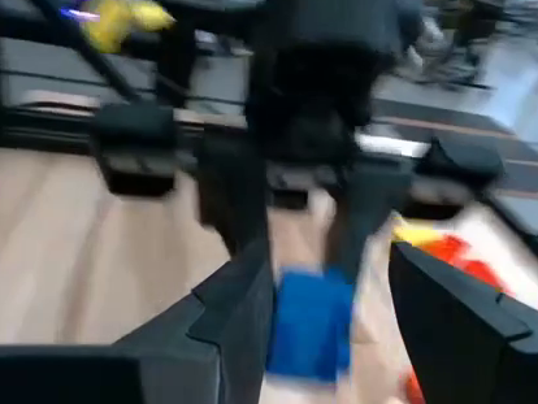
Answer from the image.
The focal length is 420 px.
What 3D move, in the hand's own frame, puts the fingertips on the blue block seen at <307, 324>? 0.7 centimeters to the left; 2.6 centimeters down; 0.5 centimeters forward
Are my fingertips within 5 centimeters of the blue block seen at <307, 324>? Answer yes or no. Yes
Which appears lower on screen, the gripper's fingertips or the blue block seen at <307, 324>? The blue block seen at <307, 324>
